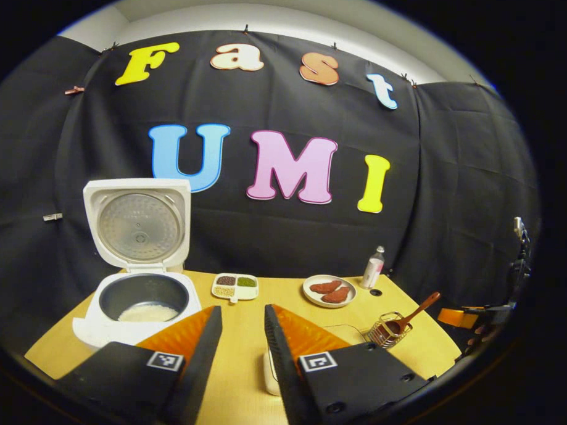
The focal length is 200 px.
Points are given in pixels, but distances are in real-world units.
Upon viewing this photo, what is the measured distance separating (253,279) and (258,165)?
0.491 m

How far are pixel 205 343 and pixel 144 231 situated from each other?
0.404 metres

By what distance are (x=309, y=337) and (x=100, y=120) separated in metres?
1.062

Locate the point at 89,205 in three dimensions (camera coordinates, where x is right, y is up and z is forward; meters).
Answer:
(-0.401, 0.022, 0.262)

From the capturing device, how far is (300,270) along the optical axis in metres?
0.841

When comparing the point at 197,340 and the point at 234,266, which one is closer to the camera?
the point at 197,340

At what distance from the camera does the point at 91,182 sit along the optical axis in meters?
0.259

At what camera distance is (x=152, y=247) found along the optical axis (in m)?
0.386

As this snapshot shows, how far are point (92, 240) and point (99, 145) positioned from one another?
50.7cm

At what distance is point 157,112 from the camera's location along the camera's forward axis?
0.595 meters

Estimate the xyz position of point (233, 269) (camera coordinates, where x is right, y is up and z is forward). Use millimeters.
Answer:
(-204, -275, 783)

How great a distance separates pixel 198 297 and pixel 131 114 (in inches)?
35.27

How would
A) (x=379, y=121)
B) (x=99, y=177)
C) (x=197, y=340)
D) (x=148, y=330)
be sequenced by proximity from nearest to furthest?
(x=197, y=340), (x=148, y=330), (x=99, y=177), (x=379, y=121)

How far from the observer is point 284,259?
2.688ft

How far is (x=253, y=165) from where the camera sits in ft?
2.392

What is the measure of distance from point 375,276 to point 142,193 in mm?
805

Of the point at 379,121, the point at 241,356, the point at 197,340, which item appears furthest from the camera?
the point at 379,121

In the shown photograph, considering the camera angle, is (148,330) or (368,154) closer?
(148,330)

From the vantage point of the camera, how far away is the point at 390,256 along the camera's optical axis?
3.085 ft

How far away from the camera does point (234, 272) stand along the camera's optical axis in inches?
30.96

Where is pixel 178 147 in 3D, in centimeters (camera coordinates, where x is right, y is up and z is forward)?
(-39.8, 29.8, 65.7)

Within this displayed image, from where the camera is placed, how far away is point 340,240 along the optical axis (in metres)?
0.855

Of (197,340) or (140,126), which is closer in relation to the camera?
(197,340)
